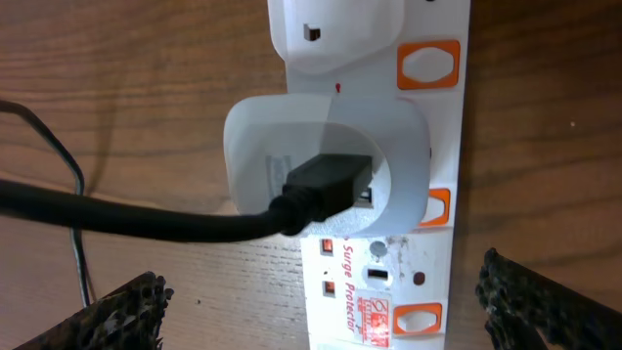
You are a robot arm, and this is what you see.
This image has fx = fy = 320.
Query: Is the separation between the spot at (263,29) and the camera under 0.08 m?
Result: No.
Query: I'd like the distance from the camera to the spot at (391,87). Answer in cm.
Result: About 11.3 cm.
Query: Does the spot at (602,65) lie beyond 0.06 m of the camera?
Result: Yes.
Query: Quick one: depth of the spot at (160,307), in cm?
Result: About 9.8 cm.
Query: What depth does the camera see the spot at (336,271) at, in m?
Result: About 0.145 m.
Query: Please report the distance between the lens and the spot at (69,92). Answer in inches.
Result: About 7.7 in.
